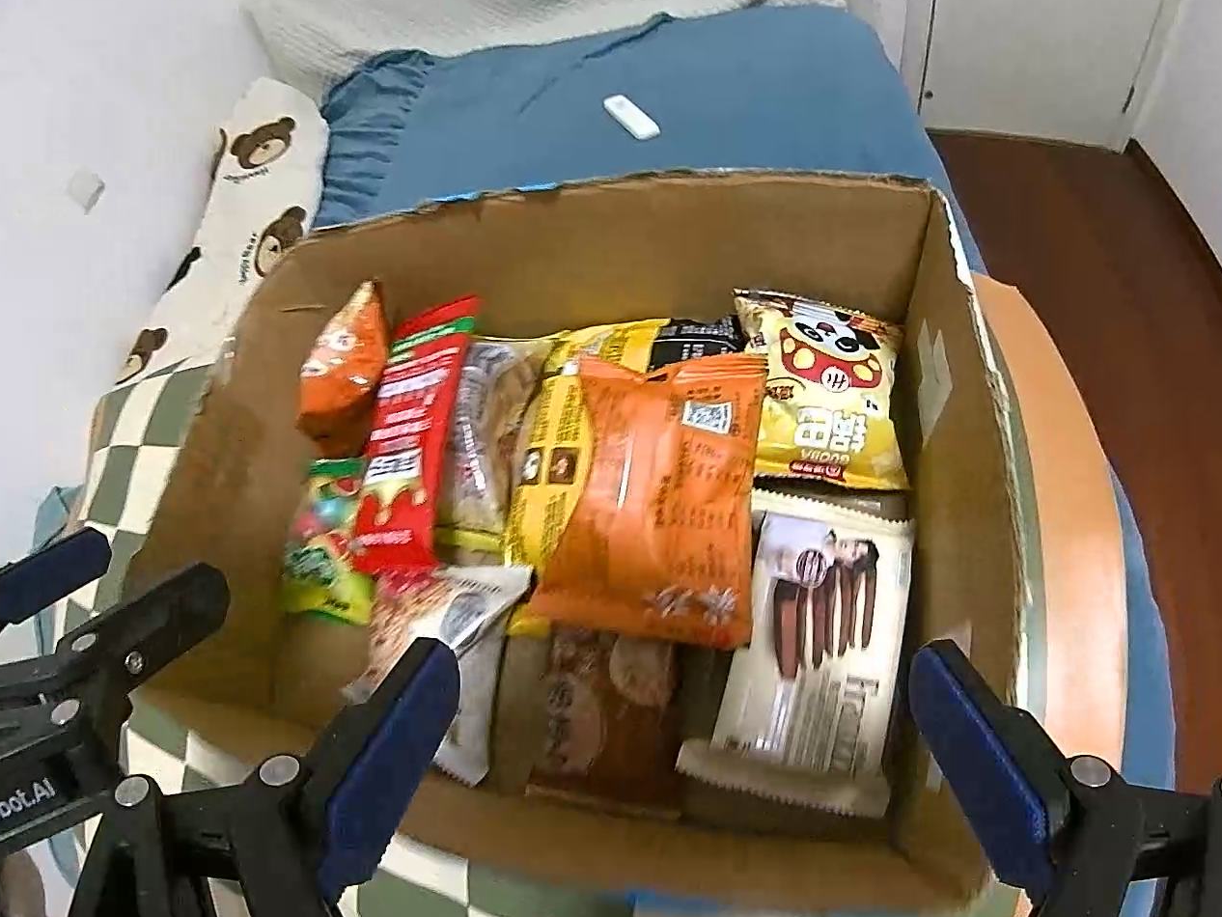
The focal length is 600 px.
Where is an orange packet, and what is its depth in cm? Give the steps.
Pixel: (658, 500)
Endpoints: (581, 491), (750, 502)
Size in the image = sqrt((750 - 581)**2 + (502 - 491)**2) = 169 px
True size ~ 6.2 cm
Depth = focal length * true size / size in the image = 600 * 6.2 / 169 = 22.0 cm
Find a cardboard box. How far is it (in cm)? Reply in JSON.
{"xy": [953, 423], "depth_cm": 19.8}
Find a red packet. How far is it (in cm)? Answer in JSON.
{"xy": [407, 442], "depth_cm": 25.6}
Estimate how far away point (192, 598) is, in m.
0.108
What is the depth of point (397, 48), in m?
1.086
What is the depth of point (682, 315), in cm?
29.1
